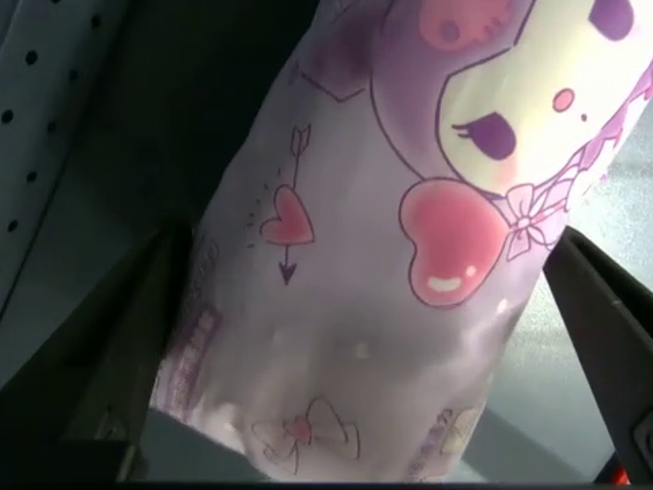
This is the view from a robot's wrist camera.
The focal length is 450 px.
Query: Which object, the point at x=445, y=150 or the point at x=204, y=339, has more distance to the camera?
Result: the point at x=204, y=339
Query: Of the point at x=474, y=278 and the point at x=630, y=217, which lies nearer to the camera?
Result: the point at x=474, y=278
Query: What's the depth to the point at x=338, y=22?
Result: 9.2 cm
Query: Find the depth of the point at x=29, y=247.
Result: 22.8 cm
